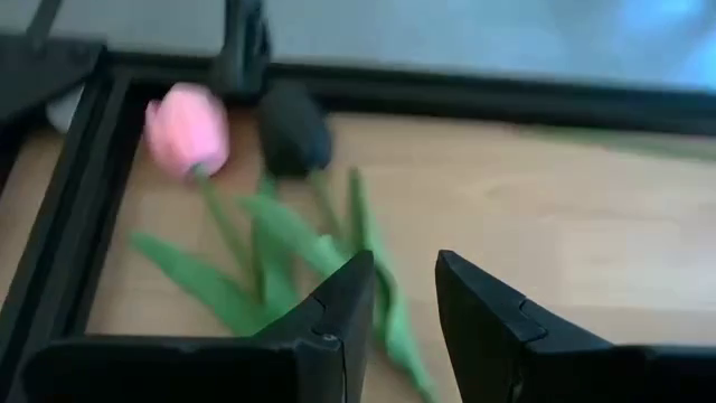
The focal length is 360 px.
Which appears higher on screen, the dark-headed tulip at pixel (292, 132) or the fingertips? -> the dark-headed tulip at pixel (292, 132)
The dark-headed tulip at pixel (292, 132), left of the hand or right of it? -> left
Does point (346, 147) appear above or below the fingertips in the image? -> above
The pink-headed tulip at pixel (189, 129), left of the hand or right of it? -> left
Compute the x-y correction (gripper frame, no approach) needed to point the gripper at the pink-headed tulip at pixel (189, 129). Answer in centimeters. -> left 9.8 centimeters; up 2.9 centimeters
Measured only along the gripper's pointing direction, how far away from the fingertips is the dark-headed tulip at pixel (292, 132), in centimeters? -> 9.2 centimeters
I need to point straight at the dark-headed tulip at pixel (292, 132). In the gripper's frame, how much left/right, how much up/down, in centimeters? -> left 4.6 centimeters; up 2.7 centimeters
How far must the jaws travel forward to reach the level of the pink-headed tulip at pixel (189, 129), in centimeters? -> 8.9 centimeters
